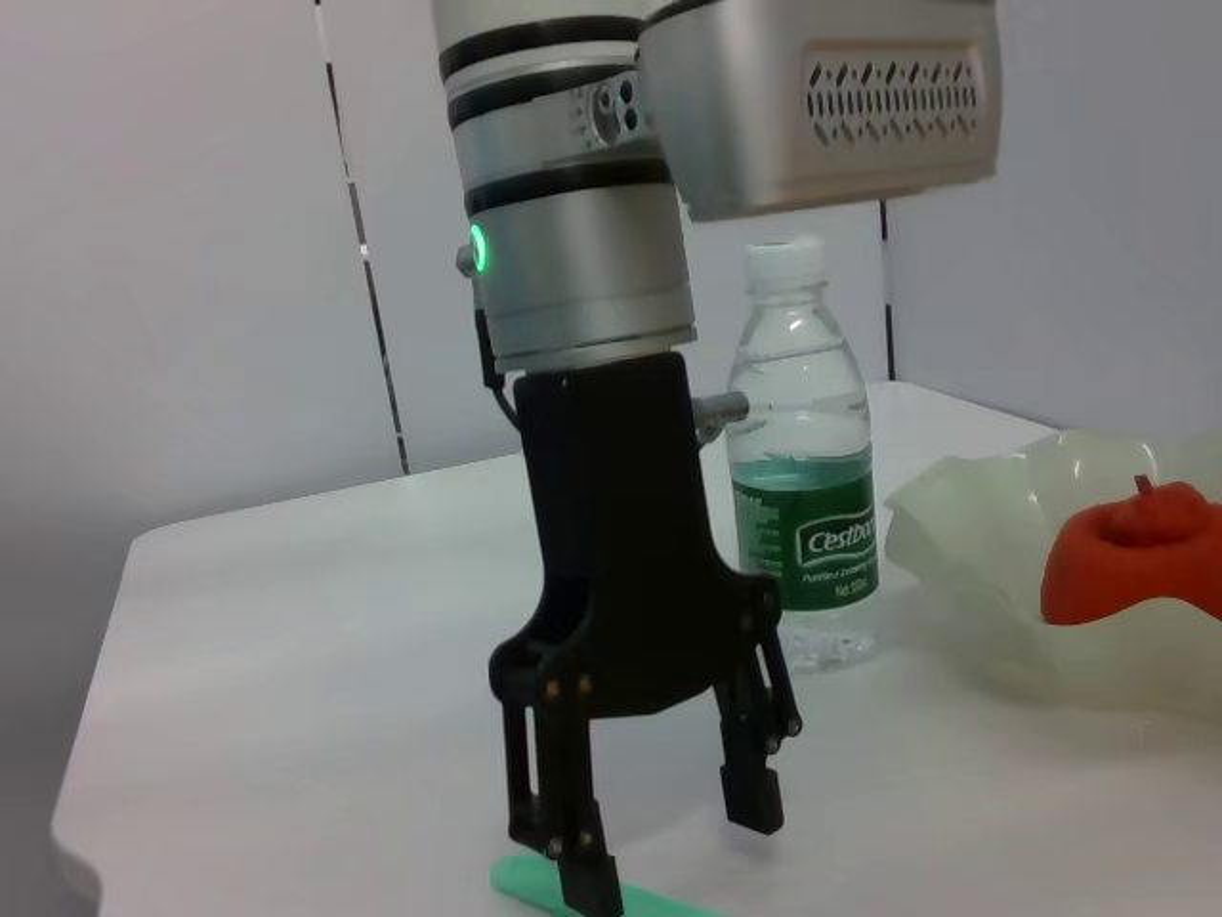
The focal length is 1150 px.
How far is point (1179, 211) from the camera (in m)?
0.650
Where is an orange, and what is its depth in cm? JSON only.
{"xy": [1133, 551], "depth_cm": 44.7}
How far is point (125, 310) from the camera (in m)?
0.825
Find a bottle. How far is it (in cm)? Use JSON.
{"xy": [804, 459], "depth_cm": 47.3}
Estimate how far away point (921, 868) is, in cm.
36.8
